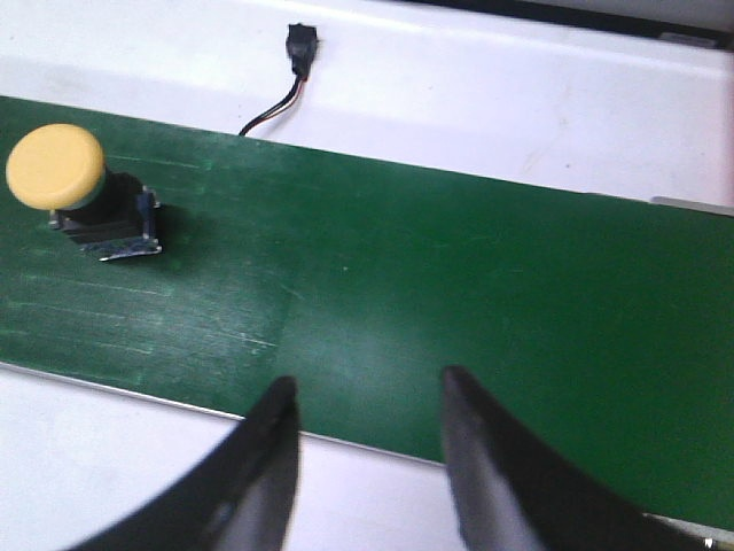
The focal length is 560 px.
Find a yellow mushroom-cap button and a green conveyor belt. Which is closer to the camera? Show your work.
Yellow mushroom-cap button: pixel (54, 169), depth ≈ 22.4 cm
Green conveyor belt: pixel (350, 274), depth ≈ 28.6 cm
Comparison: 22.4 < 28.6
Closer to the camera: yellow mushroom-cap button
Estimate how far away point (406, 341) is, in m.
0.274
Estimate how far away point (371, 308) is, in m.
0.280
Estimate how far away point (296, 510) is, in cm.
9.9
